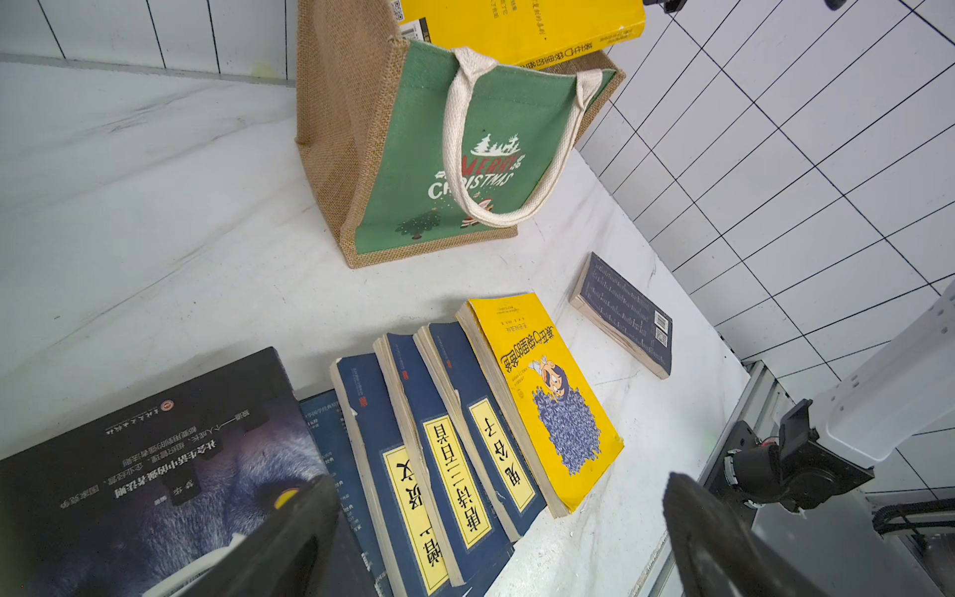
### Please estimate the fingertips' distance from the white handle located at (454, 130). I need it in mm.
219 millimetres

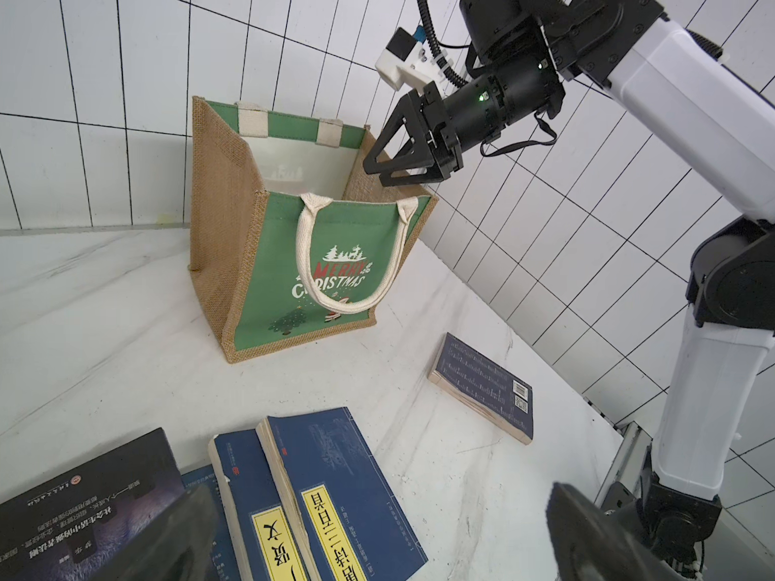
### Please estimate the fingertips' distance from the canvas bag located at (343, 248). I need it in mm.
328 millimetres

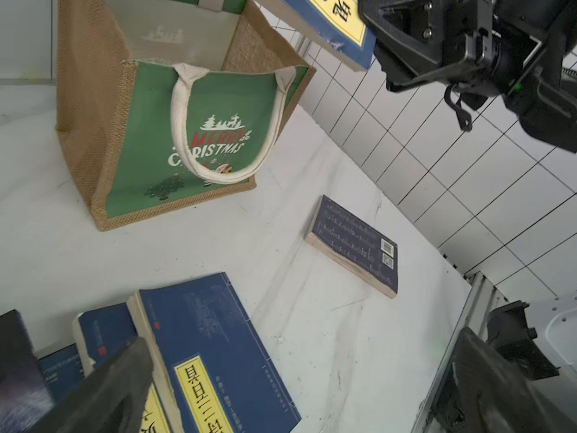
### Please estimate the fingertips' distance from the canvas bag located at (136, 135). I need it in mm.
292 millimetres

